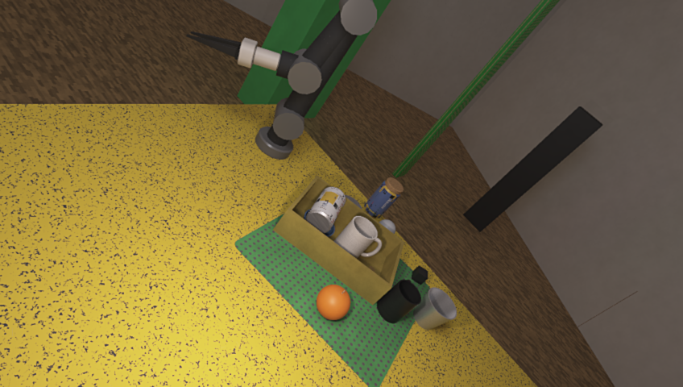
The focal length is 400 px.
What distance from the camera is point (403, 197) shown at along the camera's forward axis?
9.543 ft

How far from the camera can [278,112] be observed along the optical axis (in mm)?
1097

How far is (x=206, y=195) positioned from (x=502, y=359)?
89.9cm

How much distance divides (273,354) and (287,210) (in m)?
0.31

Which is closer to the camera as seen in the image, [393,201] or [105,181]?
[105,181]

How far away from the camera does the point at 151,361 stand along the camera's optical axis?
601 mm

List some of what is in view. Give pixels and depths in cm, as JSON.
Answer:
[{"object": "cube", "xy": [420, 275], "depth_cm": 110.7}, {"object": "mug", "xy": [357, 239], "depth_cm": 95.2}, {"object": "cup", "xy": [428, 313], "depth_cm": 96.8}, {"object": "jar", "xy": [383, 197], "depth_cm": 118.8}]

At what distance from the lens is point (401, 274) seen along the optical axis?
110.9 centimetres

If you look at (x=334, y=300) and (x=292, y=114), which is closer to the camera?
(x=334, y=300)

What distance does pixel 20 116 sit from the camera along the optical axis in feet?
2.55

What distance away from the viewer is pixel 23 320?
0.55 metres

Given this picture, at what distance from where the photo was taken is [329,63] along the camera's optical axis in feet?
3.31

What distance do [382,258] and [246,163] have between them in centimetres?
45.6

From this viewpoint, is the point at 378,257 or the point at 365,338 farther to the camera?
the point at 378,257

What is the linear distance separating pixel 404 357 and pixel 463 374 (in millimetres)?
182

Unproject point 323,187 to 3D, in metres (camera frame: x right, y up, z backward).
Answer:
(-0.049, 0.016, -1.080)

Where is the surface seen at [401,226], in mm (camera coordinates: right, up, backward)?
(393, -213, -2606)

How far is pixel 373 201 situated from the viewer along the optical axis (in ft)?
3.97
